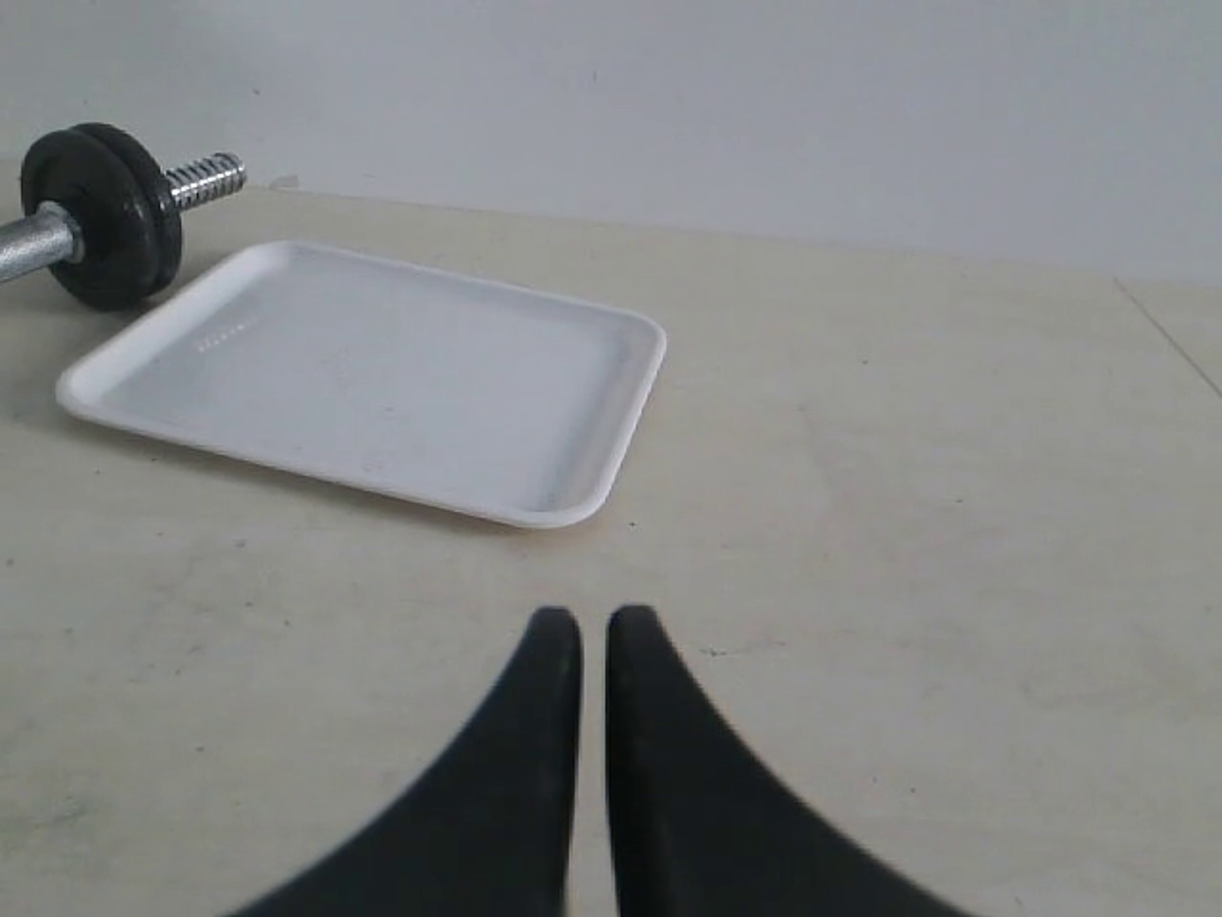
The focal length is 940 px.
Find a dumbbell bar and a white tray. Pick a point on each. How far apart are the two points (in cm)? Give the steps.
Dumbbell bar: pixel (104, 209), depth ≈ 48.7 cm
White tray: pixel (485, 400), depth ≈ 47.2 cm
Offset across the image ≈ 22.0 cm
Depth offset = 48.7 - 47.2 = 1.5 cm
Distance = sqrt(offset across the image^2 + depth offset^2) = sqrt(22.0^2 + 1.5^2) = 22.1 cm
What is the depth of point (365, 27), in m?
0.60
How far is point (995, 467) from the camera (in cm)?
46.8
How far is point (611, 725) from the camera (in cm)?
10.0
